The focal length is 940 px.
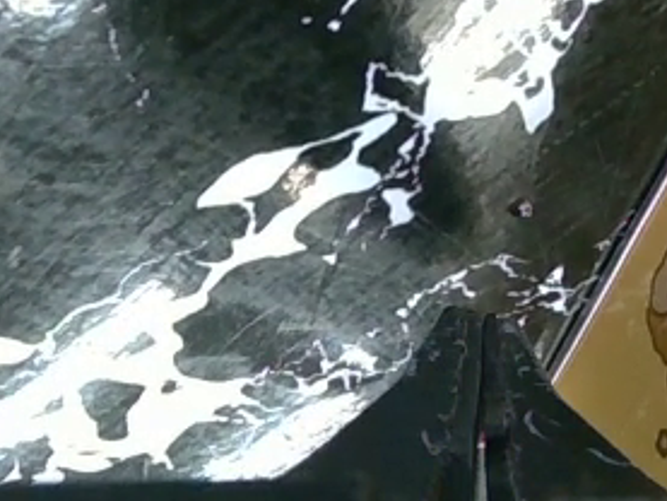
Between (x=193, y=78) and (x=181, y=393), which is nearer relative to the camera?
(x=193, y=78)

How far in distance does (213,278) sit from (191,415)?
0.04 metres

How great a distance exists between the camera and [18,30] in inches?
4.57

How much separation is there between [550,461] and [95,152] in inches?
2.95

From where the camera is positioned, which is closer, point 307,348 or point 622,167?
point 622,167

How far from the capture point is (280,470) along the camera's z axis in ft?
0.62

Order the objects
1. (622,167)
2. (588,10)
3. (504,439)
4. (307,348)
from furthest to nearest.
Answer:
(307,348)
(622,167)
(588,10)
(504,439)

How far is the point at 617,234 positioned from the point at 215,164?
0.07 m

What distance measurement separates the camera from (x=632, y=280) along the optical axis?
15.4 cm

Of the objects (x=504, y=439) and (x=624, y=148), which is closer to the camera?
(x=504, y=439)

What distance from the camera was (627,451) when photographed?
0.15 meters

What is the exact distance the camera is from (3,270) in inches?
5.63

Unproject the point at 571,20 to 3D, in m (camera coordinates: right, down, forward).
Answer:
(0.032, -0.031, 0.123)

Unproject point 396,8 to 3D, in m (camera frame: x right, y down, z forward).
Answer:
(0.008, -0.031, 0.119)

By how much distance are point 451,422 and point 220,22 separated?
0.06 metres

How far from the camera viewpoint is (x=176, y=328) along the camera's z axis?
157 millimetres

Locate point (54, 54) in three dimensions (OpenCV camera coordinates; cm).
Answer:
(-3.3, -2.4, 11.9)

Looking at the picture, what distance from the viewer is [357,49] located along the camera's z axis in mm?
123

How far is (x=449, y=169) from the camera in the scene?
140mm

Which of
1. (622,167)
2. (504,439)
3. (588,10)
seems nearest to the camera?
(504,439)

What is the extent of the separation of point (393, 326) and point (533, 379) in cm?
5.6

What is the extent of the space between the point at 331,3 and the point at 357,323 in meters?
0.06

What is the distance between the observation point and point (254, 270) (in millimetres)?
150
